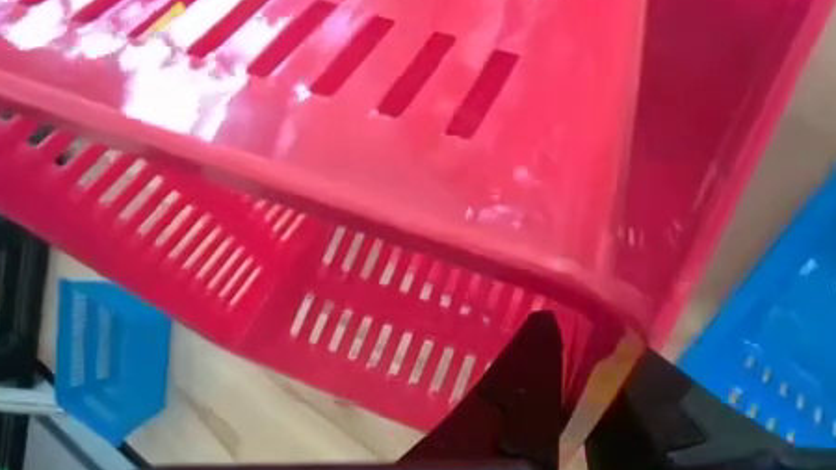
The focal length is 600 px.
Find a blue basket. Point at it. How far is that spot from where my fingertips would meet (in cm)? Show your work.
Where the fingertips would meet: at (566, 338), depth ≈ 10.9 cm
Blue basket: at (116, 322), depth ≈ 64.6 cm
Ahead = object depth - fingertip depth = 64.6 - 10.9 = 53.7 cm
Right of the fingertips ≈ -43.5 cm
Down from the fingertips ≈ 7.5 cm
Distance = √(ahead² + right² + down²) = √(53.7² + (-43.5)² + 7.5²) = 69.5 cm
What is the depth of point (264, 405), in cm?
58.8
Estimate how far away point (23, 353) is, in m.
0.76
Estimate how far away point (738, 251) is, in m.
0.24
